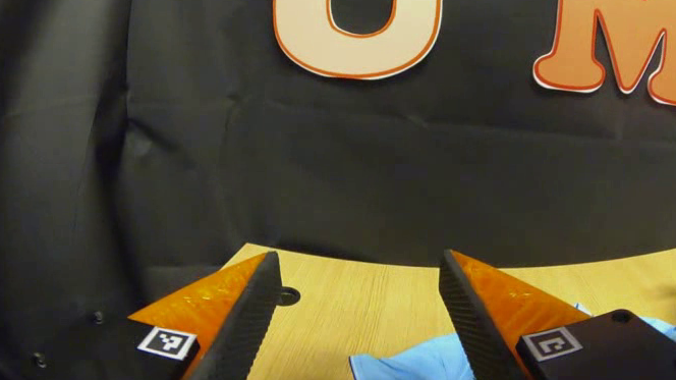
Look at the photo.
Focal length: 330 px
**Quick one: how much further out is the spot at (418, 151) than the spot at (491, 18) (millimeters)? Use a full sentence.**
The depth of the spot at (418, 151) minus the depth of the spot at (491, 18) comes out to 136 mm.

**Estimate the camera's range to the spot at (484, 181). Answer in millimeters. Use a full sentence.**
The z-distance from the camera to the spot at (484, 181) is 487 mm.

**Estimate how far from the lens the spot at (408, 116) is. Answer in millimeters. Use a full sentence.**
The photo places the spot at (408, 116) at a depth of 477 mm.

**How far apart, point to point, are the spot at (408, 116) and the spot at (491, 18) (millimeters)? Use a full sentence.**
The estimated distance from the spot at (491, 18) to the spot at (408, 116) is 212 mm.

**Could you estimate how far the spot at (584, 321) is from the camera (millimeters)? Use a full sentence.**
Along the camera's viewing axis, the spot at (584, 321) is 73 mm out.

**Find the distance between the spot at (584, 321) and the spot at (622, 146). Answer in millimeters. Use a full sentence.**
The spot at (622, 146) lies at a distance from the spot at (584, 321) of about 507 mm.

